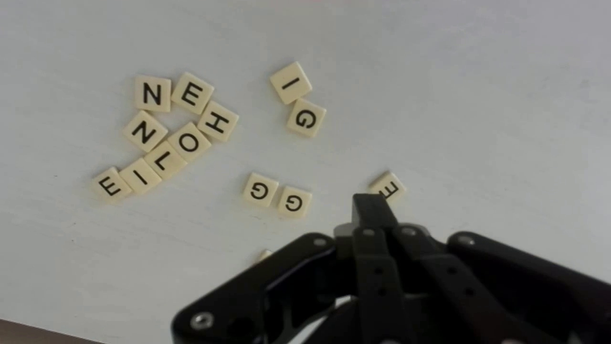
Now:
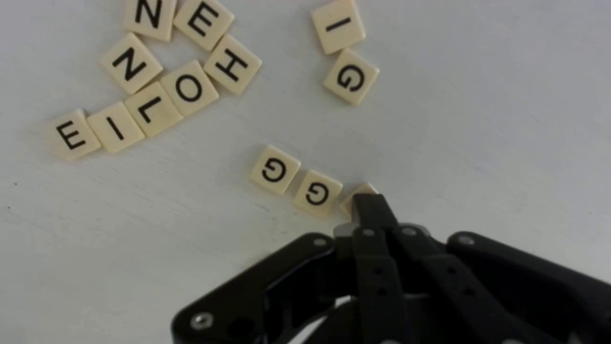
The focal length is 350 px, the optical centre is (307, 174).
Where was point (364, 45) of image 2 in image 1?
[312, 94]
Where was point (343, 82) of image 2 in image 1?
[301, 122]
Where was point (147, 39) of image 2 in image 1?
[154, 113]
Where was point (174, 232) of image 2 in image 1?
[193, 243]
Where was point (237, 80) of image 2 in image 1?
[222, 132]
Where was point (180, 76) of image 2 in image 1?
[181, 135]
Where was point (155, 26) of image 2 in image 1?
[158, 103]
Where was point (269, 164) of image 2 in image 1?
[255, 187]
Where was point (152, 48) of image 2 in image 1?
[159, 118]
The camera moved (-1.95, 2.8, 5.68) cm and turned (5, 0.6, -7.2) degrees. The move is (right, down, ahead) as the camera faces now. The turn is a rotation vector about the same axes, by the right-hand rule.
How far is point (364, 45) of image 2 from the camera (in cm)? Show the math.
In image 1: (312, 94)
Lens distortion: small
With the camera's turn undone = (312, 94) rotated by (-5, -0.6, 7.2) degrees = (316, 127)
Parallax in y = 127 − 45 = 82 px
Pixels from centre = 127 − 174 = -47 px
Depth = (focal length × move down − pixels from centre × move ahead) / parallax = (350 × 2.8 − (-47) × 5.68) / 82 = (980 − (-266.96)) / 82 = 1246.96 / 82 = 15.2 cm
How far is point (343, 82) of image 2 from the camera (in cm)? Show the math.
In image 1: (301, 122)
Lens distortion: small
With the camera's turn undone = (301, 122) rotated by (-5, -0.6, 7.2) degrees = (302, 152)
Parallax in y = 152 − 82 = 70 px
Pixels from centre = 152 − 174 = -22 px
Depth = (focal length × move down − pixels from centre × move ahead) / parallax = (350 × 2.8 − (-22) × 5.68) / 70 = (980 − (-124.96)) / 70 = 1104.96 / 70 = 15.8 cm
